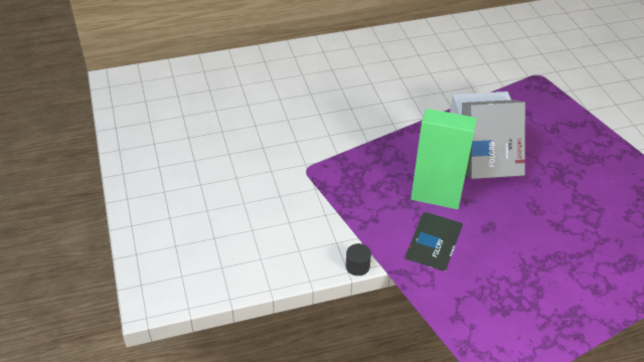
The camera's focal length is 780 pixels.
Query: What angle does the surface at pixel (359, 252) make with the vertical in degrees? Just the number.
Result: 90
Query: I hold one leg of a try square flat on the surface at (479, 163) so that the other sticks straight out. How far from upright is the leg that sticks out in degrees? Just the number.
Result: 55
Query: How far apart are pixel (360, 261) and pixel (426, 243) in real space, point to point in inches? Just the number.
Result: 4.0
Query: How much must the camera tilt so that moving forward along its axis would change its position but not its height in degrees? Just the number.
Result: 45
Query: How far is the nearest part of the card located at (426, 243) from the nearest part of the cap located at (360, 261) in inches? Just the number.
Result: 1.8
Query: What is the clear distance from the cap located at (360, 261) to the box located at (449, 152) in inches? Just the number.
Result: 4.8
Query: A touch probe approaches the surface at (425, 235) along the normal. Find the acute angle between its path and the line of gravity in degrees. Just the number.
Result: 0
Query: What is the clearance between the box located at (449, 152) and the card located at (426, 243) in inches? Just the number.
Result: 0.7
